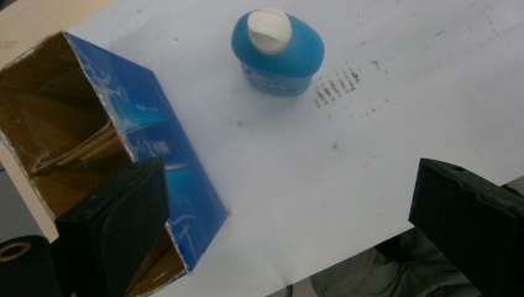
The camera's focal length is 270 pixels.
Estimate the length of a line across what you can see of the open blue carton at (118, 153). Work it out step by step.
Actual size ~ 18.2 cm
Edges: (44, 201), (175, 118)
Size in pixels = sqrt((175 - 44)**2 + (201 - 118)**2) = 155 px
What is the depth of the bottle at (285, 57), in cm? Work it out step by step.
Actual size ~ 8.1 cm
Edges: (233, 31), (315, 72)
Size in pixels = sqrt((315 - 233)**2 + (72 - 31)**2) = 92 px
Distance = focal length * actual size / size in pixels = 270 * 8.1 / 92 = 23.8 cm
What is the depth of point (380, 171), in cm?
39.5
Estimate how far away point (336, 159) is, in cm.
39.7
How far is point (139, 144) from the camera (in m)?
0.262
